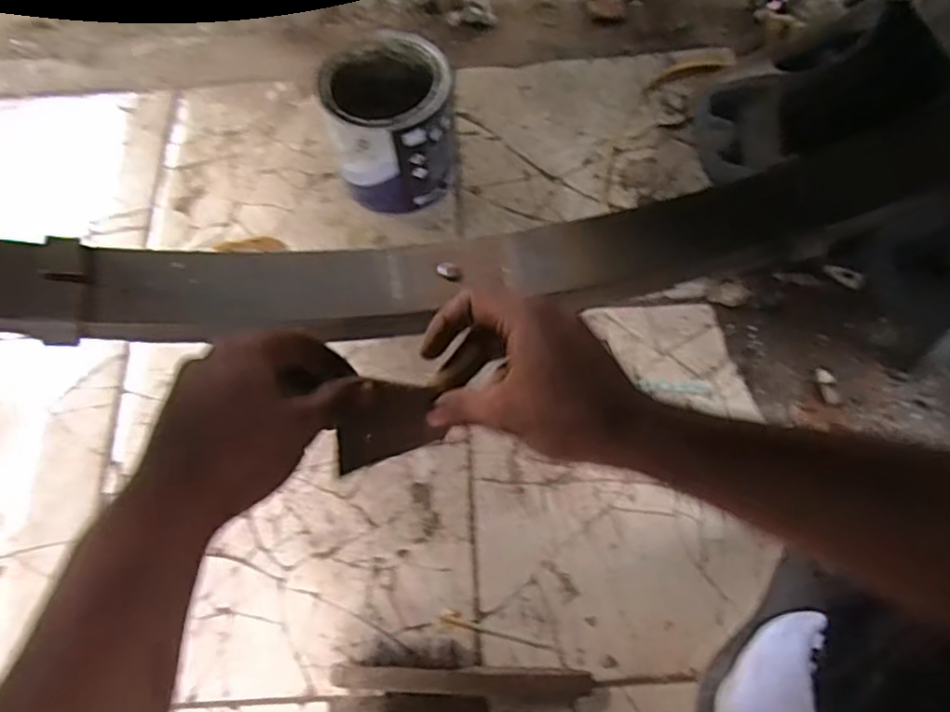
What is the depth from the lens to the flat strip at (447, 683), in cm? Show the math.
Edge pixels: (330, 678), (594, 686)
Real size across the view ≈ 25.1 cm
Apparent size = √((594 - 330)² + (686 - 678)²) = 264 px
Focal length ≈ 630 px
Depth = focal length · real size / apparent size = 630 · 25.1 / 264 = 59.9 cm
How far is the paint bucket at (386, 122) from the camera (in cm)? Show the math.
Edge pixels: (387, 30), (387, 214)
Real size across the view ≈ 22.4 cm
Apparent size = 214 - 30 = 184 px
Depth = focal length · real size / apparent size = 630 · 22.4 / 184 = 76.7 cm
